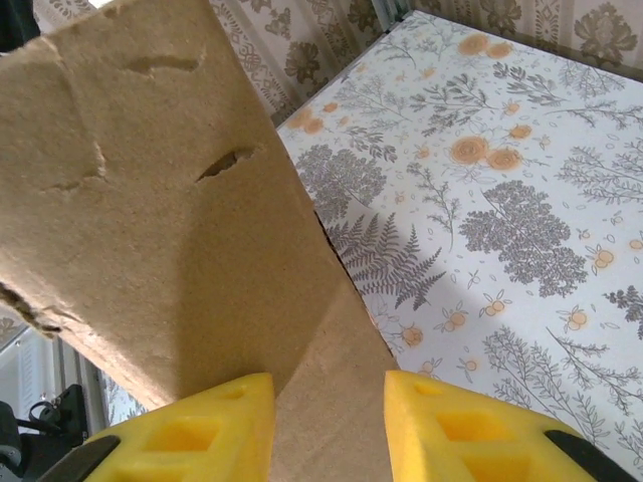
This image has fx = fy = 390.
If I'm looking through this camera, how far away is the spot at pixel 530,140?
0.414 m

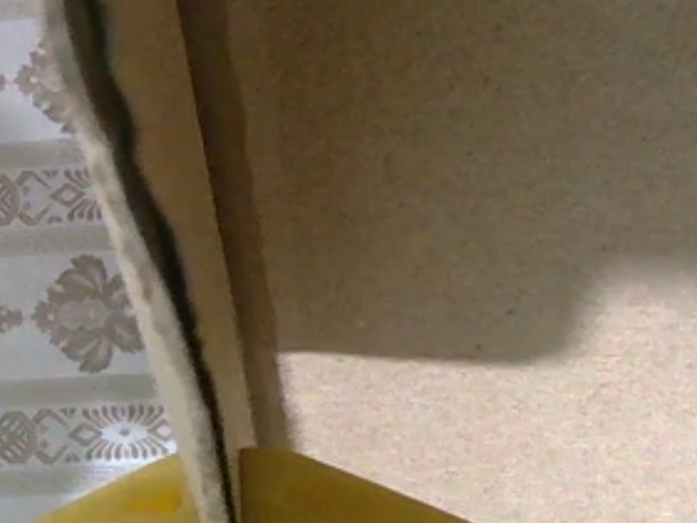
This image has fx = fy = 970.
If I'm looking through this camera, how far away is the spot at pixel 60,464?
0.574 m

